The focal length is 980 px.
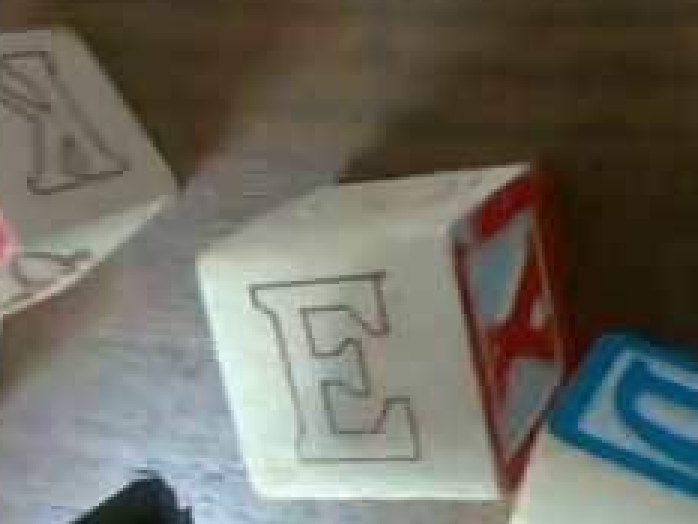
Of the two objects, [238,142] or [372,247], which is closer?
[372,247]

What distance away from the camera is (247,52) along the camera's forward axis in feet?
0.435

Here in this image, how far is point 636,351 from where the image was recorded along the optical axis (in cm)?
11.1

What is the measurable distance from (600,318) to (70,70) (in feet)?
0.257

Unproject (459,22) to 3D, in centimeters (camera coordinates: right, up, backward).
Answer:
(1.4, 2.9, -11.8)

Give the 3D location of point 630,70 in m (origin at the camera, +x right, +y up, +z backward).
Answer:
(0.033, 0.022, -0.109)

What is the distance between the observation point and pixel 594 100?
11.3cm

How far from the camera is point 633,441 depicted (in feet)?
0.309

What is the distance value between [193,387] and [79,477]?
0.030m

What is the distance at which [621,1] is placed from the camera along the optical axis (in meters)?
0.108

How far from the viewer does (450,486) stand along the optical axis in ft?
0.322

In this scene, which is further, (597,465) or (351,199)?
(351,199)

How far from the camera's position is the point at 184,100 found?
14.0cm

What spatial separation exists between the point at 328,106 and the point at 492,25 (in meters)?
0.026

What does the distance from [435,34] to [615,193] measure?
30mm

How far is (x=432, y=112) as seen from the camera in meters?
0.123

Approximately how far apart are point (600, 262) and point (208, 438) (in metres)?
0.069

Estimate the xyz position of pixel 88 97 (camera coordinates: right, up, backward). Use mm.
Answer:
(-35, 23, -138)

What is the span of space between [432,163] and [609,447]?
0.153ft

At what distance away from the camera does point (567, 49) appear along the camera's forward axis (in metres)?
0.112
